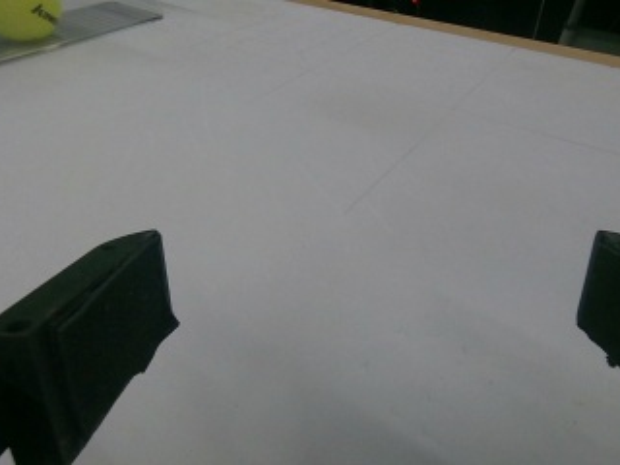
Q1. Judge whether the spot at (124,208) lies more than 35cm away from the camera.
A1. No

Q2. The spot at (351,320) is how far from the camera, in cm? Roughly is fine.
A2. 16

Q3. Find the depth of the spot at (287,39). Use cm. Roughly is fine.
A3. 39

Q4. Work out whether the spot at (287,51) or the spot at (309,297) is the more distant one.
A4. spot at (287,51)

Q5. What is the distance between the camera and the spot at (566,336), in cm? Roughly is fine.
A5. 15

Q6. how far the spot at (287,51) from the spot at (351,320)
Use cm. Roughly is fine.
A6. 28

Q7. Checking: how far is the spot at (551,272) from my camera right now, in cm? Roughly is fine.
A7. 17

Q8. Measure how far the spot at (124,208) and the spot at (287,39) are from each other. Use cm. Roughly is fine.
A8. 25

